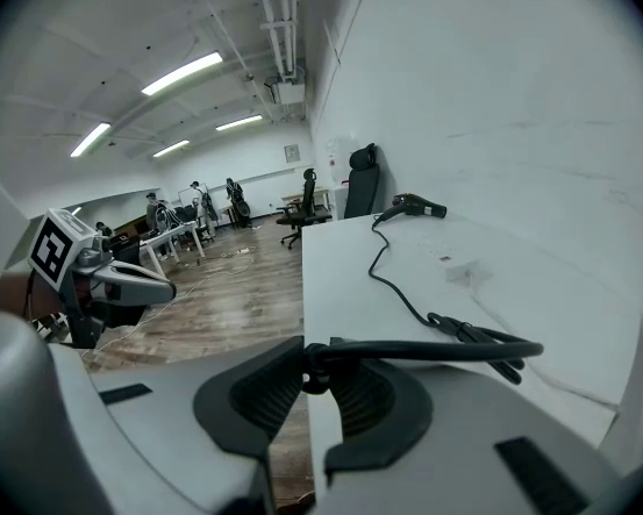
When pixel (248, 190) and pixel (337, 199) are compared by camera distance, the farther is pixel (248, 190).
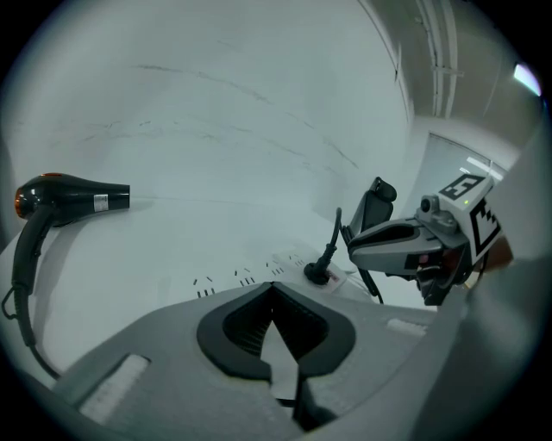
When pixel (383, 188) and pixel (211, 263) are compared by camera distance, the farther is pixel (383, 188).
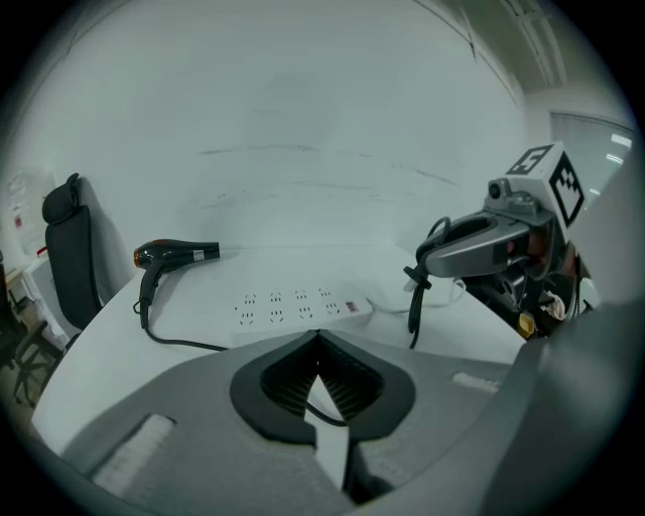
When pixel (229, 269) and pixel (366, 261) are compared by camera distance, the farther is pixel (366, 261).
